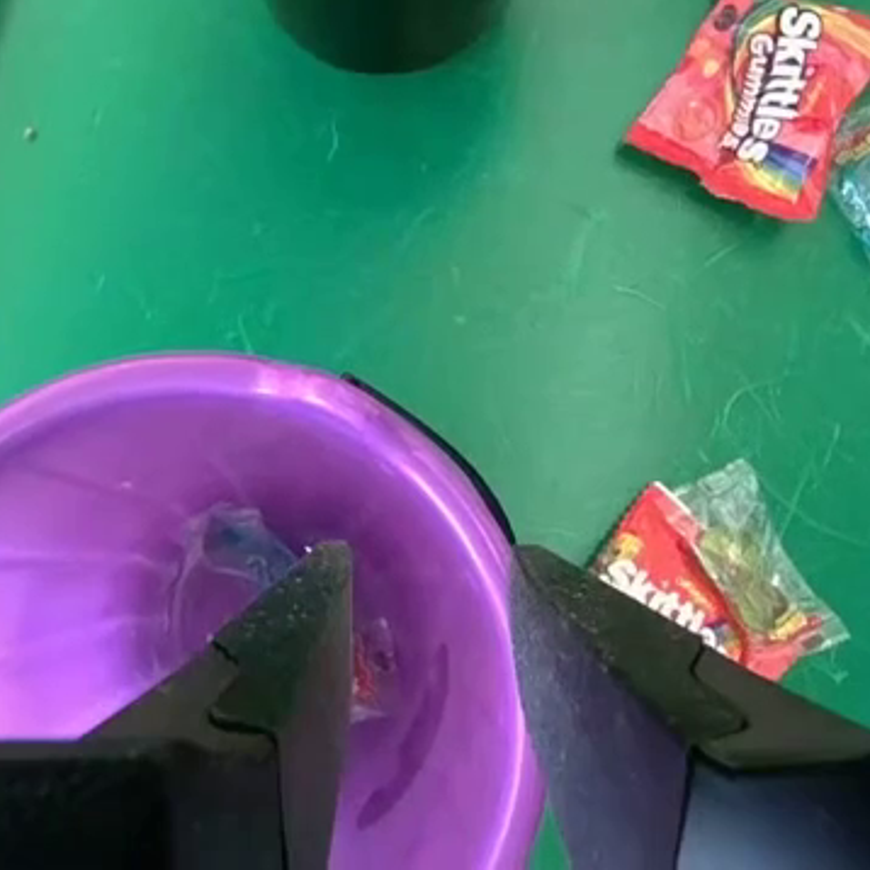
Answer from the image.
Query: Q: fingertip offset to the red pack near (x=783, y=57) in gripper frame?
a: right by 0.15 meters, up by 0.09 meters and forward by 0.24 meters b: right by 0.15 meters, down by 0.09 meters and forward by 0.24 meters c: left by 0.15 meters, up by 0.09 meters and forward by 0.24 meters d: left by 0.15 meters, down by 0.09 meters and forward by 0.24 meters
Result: a
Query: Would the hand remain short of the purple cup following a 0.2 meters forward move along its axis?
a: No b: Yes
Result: a
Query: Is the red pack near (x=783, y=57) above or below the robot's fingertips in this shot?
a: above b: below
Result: a
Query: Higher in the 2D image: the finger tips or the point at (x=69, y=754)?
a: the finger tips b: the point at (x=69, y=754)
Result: a
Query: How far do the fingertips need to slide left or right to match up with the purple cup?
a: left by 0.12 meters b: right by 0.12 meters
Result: a
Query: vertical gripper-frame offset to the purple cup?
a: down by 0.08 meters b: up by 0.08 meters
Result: a
